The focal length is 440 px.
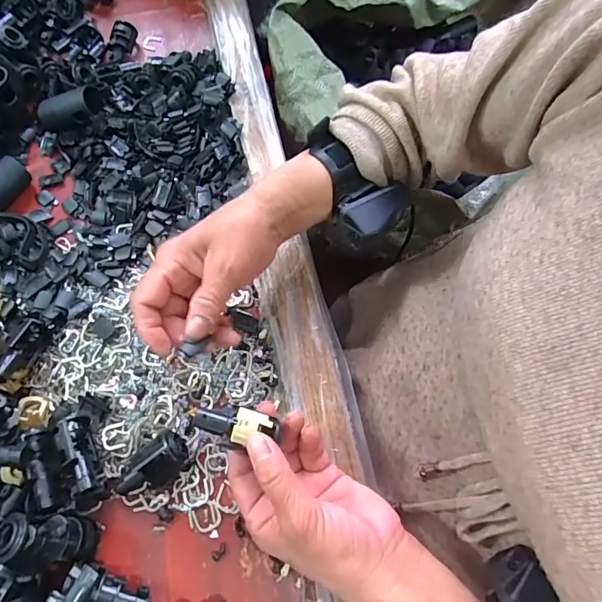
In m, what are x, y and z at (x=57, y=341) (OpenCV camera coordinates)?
(-0.203, 0.033, 0.341)

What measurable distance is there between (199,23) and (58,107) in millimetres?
218

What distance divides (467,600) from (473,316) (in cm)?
15.5

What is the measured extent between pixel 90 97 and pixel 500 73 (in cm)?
35.1

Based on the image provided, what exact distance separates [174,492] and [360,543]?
0.141 metres

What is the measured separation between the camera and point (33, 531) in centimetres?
25.1

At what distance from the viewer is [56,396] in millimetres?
325

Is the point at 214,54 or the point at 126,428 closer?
the point at 126,428

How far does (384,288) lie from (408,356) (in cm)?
9.6

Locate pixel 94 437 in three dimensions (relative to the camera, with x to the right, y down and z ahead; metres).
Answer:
(-0.158, 0.103, 0.317)

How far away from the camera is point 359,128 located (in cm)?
32.9

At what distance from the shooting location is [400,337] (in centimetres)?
35.4

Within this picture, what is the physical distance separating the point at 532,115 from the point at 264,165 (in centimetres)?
23.0

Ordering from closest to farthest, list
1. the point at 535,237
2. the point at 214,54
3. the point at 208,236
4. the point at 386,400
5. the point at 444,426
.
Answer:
the point at 535,237 → the point at 208,236 → the point at 444,426 → the point at 386,400 → the point at 214,54

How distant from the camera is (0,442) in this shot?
0.276 m

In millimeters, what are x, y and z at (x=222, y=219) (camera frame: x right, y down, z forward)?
(-52, -53, 277)

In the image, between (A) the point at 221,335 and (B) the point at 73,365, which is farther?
(B) the point at 73,365

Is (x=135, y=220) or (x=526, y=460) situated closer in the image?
(x=526, y=460)

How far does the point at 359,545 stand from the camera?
0.793ft

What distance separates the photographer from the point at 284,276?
14.58 inches

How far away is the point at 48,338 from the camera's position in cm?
34.3

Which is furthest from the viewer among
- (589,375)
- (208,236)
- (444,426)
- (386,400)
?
(386,400)

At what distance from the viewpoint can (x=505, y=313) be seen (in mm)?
232
